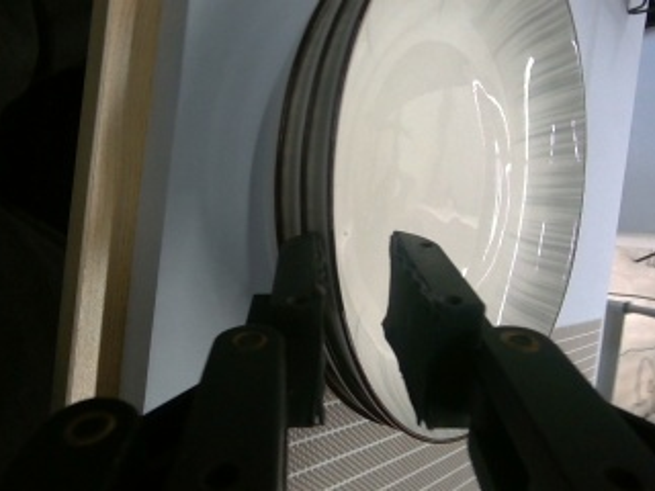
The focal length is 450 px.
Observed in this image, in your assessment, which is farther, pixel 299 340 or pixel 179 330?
pixel 179 330

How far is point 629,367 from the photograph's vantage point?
2104 mm

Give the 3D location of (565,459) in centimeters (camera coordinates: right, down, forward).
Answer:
(2.6, 2.4, 5.0)

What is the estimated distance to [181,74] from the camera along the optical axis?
0.412ft

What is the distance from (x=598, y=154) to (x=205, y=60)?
1.286 ft

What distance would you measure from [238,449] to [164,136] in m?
0.102

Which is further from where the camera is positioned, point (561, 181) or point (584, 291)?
point (584, 291)

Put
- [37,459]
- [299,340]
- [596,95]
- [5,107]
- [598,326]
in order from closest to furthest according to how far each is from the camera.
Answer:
1. [37,459]
2. [299,340]
3. [5,107]
4. [596,95]
5. [598,326]

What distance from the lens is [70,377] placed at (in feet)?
0.416

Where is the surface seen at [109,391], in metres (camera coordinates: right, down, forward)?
(-0.067, 0.045, 0.134)

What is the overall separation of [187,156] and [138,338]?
0.184 ft

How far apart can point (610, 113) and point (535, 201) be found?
0.269 metres

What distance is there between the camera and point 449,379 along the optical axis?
75 millimetres

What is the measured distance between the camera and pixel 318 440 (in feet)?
0.588

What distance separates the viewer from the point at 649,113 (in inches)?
62.13

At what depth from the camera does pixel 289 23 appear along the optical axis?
150mm

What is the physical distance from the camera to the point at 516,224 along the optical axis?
0.228 metres

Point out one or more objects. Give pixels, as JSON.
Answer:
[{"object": "plate", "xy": [457, 164]}]
